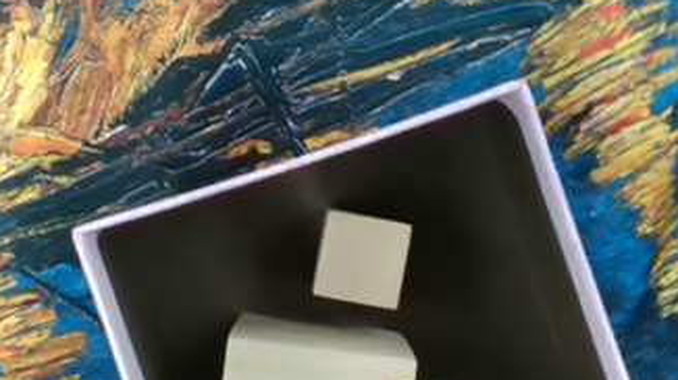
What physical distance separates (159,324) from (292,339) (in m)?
0.053

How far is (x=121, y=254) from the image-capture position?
315 mm

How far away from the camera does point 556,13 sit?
35.9cm

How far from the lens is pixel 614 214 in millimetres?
353

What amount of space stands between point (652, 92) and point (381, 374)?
150 mm

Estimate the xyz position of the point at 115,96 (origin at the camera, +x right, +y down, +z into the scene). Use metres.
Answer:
(-0.086, -0.036, 0.355)

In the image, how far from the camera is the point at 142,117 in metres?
0.355

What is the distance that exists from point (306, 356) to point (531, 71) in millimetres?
142

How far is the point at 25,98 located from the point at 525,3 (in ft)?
0.635

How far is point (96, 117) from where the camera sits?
13.98 inches

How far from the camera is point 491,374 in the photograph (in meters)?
0.357

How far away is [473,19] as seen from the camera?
362 millimetres

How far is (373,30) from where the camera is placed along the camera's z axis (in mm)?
360

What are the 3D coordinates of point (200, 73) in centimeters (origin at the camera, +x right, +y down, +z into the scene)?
(-5.2, -4.4, 35.2)

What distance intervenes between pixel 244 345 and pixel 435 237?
0.300 ft

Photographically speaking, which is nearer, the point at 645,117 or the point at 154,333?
the point at 154,333

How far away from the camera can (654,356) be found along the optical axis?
36.6 centimetres

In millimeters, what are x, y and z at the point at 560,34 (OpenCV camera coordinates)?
(84, -59, 359)

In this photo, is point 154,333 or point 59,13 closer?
point 154,333

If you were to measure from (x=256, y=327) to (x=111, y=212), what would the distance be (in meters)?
0.076
